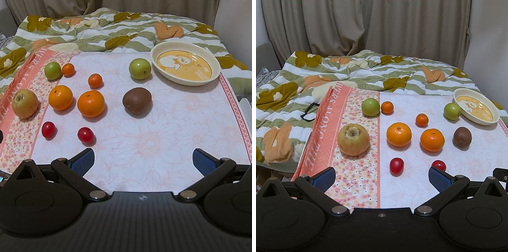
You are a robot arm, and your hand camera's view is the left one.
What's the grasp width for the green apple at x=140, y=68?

5.4 centimeters

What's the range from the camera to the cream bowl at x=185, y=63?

42.3 centimeters

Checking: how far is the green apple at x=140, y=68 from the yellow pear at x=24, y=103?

28.5 centimeters

